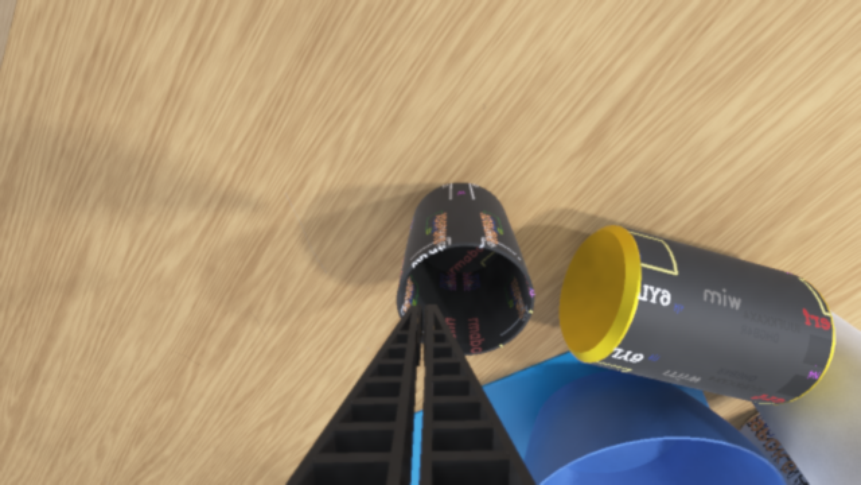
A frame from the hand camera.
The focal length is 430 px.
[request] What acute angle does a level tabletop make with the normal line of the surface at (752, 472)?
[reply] Approx. 15 degrees.
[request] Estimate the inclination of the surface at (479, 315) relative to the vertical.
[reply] Approx. 1 degree.
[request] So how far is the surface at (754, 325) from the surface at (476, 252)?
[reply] Approx. 13.8 centimeters.
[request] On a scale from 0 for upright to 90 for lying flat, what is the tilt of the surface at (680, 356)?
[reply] Approx. 87 degrees.
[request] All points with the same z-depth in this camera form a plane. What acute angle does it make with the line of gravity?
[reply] Approx. 62 degrees.
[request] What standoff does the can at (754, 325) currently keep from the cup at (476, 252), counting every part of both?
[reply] Approx. 4.0 centimeters.
